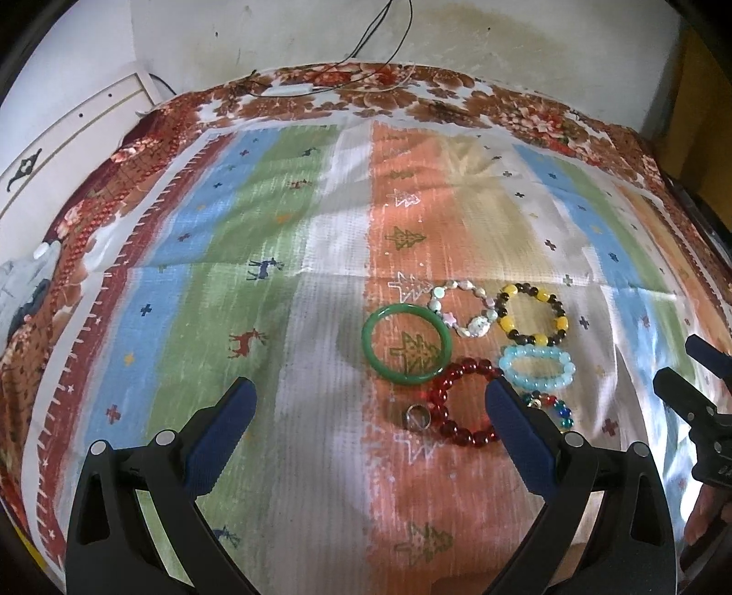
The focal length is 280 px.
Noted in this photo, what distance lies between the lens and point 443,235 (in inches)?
11.99

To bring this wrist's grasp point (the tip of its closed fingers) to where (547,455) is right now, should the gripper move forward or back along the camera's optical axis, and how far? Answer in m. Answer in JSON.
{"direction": "back", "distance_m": 0.072}

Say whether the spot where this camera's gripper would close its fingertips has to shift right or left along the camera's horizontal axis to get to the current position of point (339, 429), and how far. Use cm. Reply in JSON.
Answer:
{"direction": "left", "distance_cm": 2.2}

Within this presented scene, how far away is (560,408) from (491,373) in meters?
0.076

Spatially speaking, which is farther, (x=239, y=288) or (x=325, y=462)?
(x=239, y=288)

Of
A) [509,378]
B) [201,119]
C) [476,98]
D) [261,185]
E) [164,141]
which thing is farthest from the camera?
[476,98]

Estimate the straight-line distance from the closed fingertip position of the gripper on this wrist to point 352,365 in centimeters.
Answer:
8.4

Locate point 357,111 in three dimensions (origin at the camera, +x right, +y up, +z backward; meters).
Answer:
(-0.032, 0.443, -0.546)

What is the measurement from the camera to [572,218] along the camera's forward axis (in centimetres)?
34.6

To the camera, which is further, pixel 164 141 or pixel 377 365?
pixel 164 141

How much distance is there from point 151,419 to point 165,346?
0.071m

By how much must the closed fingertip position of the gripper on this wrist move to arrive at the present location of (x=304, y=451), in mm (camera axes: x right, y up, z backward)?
(-45, -67, -39)

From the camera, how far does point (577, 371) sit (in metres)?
0.210

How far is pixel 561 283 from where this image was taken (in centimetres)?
26.8

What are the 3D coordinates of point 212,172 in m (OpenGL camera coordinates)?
(-0.266, 0.217, -0.383)

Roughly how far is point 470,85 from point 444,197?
0.605 meters

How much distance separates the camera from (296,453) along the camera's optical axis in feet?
0.551

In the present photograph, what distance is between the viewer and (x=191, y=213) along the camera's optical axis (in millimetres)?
319

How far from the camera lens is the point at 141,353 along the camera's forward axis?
0.200 metres

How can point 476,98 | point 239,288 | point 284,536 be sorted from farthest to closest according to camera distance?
point 476,98, point 239,288, point 284,536

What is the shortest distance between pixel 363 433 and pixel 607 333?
280 mm

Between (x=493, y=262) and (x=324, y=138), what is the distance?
1.199 ft

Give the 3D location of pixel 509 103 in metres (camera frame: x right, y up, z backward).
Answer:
(0.415, 0.594, -0.610)

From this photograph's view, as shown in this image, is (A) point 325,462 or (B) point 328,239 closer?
(A) point 325,462

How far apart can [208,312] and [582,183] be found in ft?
2.301

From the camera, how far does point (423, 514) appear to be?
148 mm

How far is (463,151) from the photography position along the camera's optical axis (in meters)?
0.440
